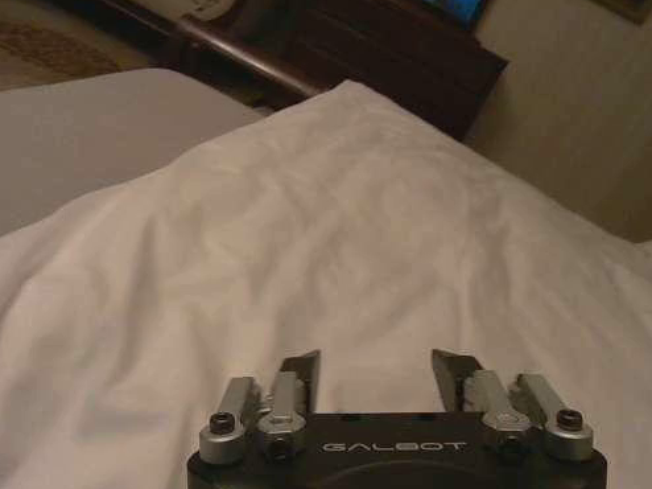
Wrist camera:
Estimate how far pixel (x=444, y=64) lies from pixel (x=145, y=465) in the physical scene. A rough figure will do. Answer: About 2.8 m apart.
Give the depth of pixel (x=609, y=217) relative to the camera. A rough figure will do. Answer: 3.3 m.
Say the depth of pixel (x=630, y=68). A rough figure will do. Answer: It's roughly 3.0 m from the lens.
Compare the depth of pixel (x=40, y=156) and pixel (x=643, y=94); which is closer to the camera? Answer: It's pixel (x=40, y=156).
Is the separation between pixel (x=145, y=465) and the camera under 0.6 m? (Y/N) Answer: Y.
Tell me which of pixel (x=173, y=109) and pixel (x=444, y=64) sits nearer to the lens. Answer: Should be pixel (x=173, y=109).
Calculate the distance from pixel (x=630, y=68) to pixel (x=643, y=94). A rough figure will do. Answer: Close to 0.2 m.
